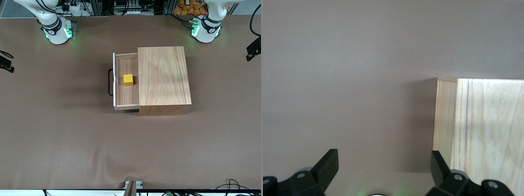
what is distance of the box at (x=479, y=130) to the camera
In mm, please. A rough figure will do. The depth is 434 mm.
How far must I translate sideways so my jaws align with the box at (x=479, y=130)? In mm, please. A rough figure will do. 244 mm to the right, more or less.
